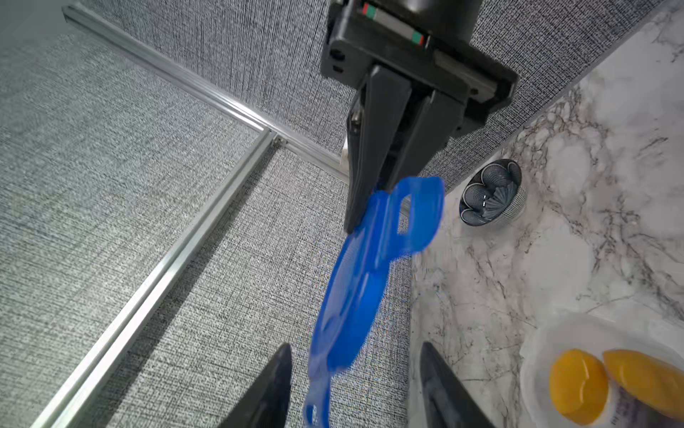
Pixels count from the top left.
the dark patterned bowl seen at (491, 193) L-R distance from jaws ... Right: 10 inches.
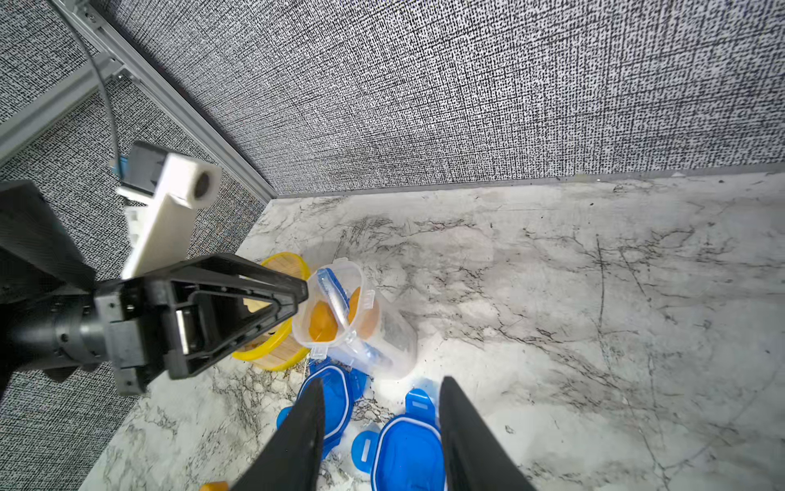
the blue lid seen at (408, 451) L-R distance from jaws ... Right: 1 inch.
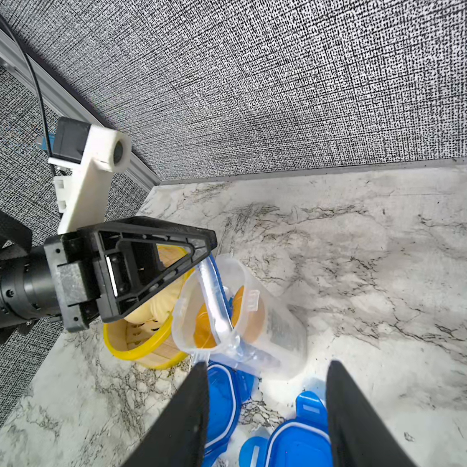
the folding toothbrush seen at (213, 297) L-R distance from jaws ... Left: 2 inches.
